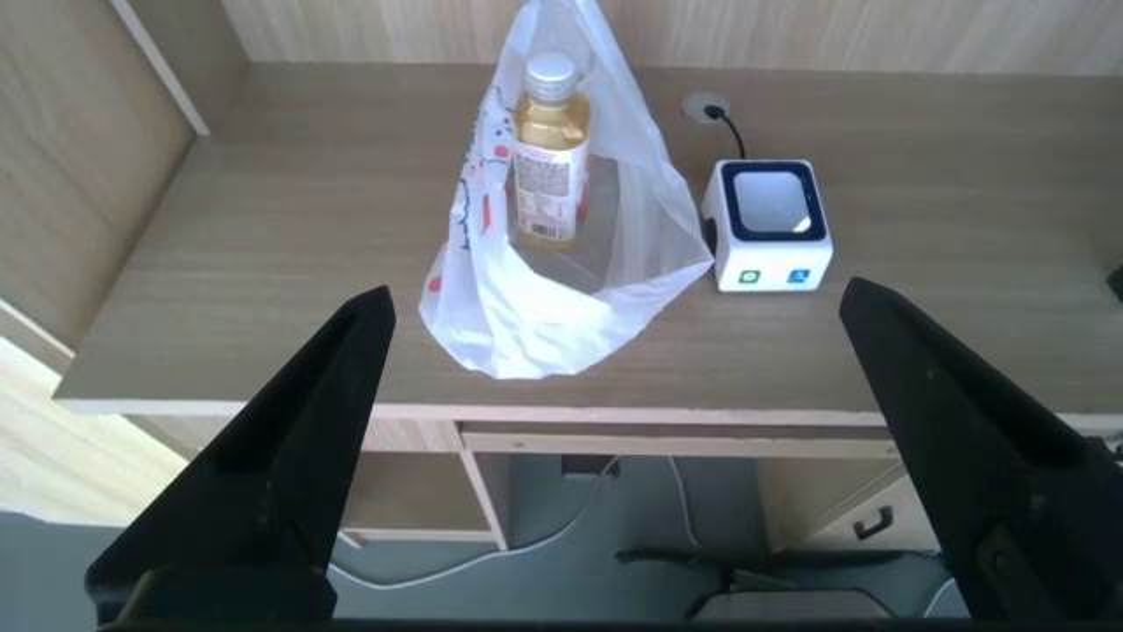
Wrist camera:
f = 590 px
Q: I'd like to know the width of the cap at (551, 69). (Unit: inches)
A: 1.5 in.
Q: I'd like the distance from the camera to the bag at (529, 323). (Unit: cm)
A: 42.5 cm.
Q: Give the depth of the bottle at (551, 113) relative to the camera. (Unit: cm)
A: 45.3 cm.
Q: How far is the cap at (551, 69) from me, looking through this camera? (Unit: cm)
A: 43.6 cm.
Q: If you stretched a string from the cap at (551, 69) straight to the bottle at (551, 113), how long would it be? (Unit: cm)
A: 3.2 cm.
